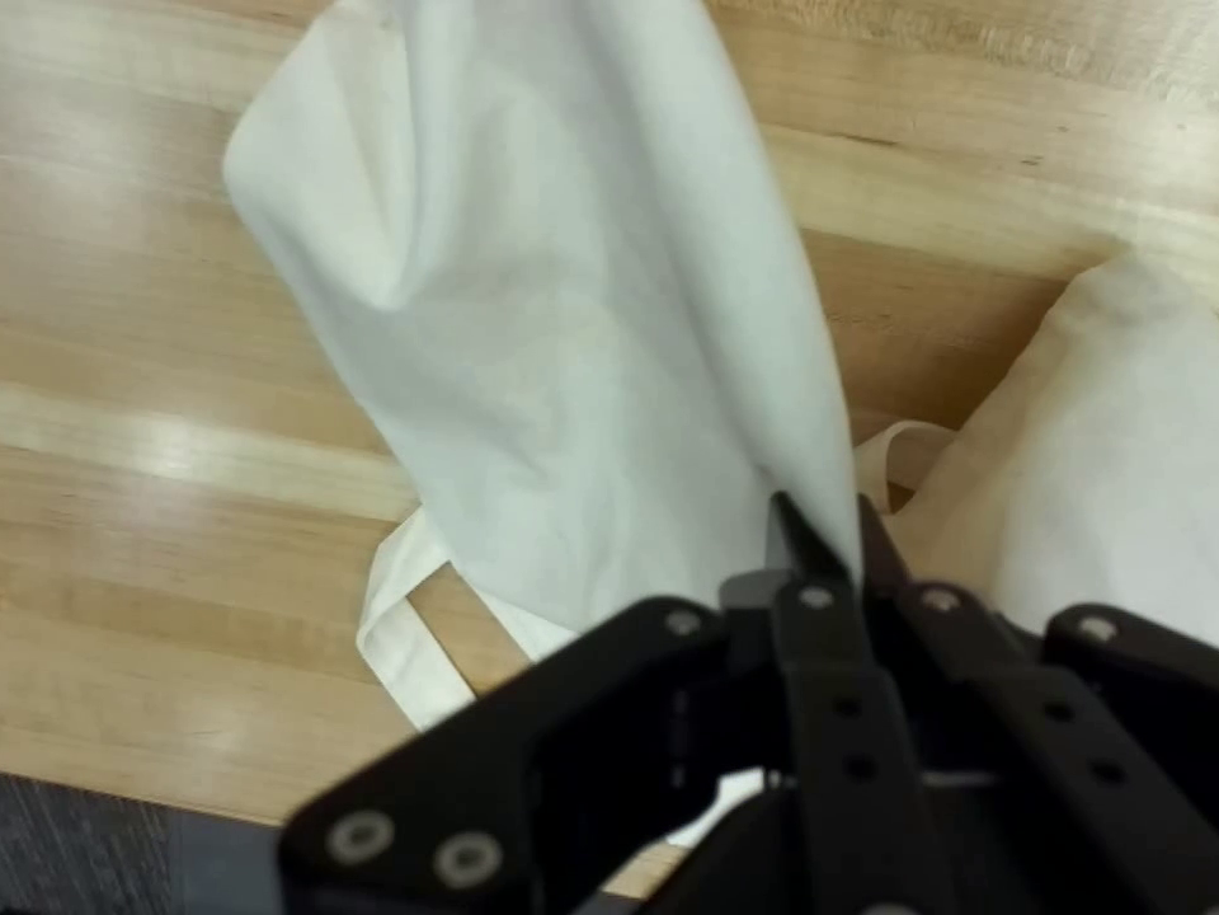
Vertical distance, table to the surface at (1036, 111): 0.0cm.
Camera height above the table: 27.5cm.
